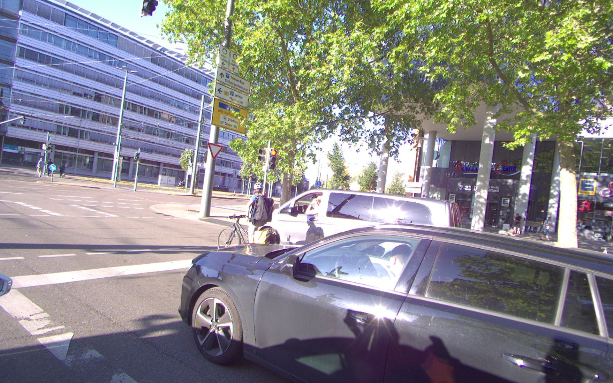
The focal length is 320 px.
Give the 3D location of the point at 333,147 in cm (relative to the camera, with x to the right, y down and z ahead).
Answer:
(317, -619, 3863)

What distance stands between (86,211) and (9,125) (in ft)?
164

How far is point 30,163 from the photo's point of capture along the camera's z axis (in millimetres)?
49365

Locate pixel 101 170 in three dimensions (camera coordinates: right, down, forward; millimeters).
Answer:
(-36880, -5095, 56257)

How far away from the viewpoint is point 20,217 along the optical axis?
8681 mm

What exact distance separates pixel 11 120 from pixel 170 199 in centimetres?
4053

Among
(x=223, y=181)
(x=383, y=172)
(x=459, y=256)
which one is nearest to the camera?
(x=459, y=256)

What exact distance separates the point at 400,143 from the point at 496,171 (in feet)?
52.7

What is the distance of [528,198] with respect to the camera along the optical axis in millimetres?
27235

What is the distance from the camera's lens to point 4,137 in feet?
155

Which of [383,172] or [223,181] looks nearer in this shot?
[383,172]

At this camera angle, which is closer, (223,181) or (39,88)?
(39,88)

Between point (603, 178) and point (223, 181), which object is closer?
point (603, 178)

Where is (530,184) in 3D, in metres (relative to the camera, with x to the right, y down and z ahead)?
(19.23, -1.25, 27.23)

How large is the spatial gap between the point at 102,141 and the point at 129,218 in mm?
53043

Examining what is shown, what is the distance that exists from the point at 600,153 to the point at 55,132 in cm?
7530

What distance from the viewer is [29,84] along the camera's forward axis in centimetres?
4699

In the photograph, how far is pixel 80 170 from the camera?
53638 mm

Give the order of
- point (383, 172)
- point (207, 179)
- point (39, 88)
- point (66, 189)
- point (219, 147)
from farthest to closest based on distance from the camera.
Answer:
1. point (207, 179)
2. point (39, 88)
3. point (383, 172)
4. point (66, 189)
5. point (219, 147)

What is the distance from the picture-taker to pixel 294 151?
1745 centimetres

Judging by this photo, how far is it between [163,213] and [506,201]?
3038cm

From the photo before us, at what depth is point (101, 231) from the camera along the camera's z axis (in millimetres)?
8434

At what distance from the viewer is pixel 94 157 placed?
54.7m
